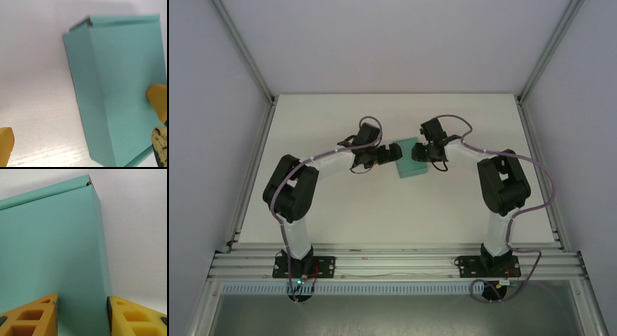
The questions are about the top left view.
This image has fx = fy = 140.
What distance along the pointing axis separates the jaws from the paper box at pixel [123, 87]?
50 mm
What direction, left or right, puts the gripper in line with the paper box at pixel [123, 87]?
right
